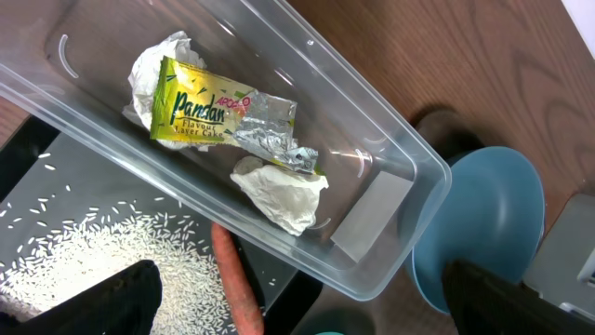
> If I wanted my jaws lined up with the white tissue @ (282, 190), how far would I slide sideways in cm? Format: JSON Use signs: + is left.
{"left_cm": 1.5}
> Would the hand remain short of the bowl @ (484, 229) following a 60 cm forward move along its axis? Format: JSON
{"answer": false}
> What left-right shift would put the TCP in line with the bowl @ (484, 229) in cm? Format: JSON Count left as positive.
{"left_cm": -25.1}
> Forward distance along the gripper's pointing direction, fingertips to the white tissue @ (282, 190) in cm? Format: JSON
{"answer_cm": 15.6}
